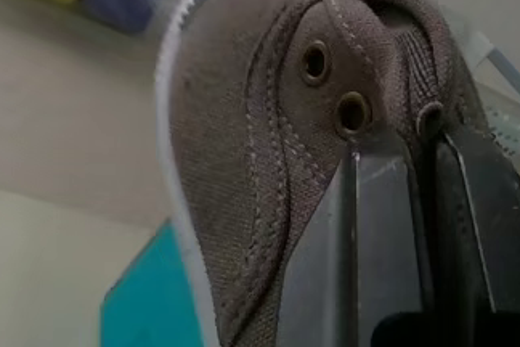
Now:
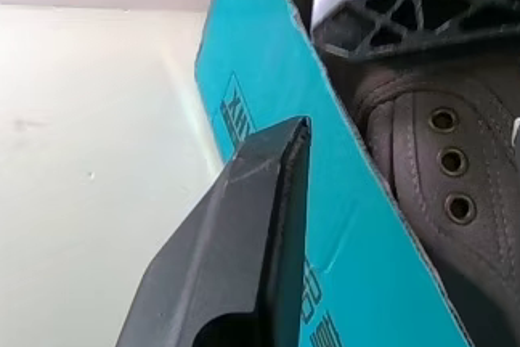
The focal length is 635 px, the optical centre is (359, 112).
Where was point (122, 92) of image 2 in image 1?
[38, 299]
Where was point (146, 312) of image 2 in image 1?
on the gripper
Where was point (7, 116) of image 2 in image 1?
out of view
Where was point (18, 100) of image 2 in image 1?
out of view
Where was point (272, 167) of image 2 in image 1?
on the gripper
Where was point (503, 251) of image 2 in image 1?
out of view
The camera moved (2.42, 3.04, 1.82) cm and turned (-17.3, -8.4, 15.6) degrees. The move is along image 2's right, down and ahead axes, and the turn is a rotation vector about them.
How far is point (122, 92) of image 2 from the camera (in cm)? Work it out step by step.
In image 1: (38, 299)
Lens distortion: small
Corrected for the turn = (38, 299) rotated by (17.3, 8.4, -15.6) degrees = (191, 158)
Shift in x = 191 − 122 = 69 px
Pixels from centre = 191 − 359 = -168 px
Depth = (focal length × move right − pixels from centre × move ahead) ÷ shift = (635 × 2.42 − (-168) × 1.82) ÷ 69 = (1536.7 − (-305.76)) ÷ 69 = 1842.46 ÷ 69 = 26.7 cm
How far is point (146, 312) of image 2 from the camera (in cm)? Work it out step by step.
In image 1: it moves with the camera, so can't triangulate
Depth ≈ 6.5 cm
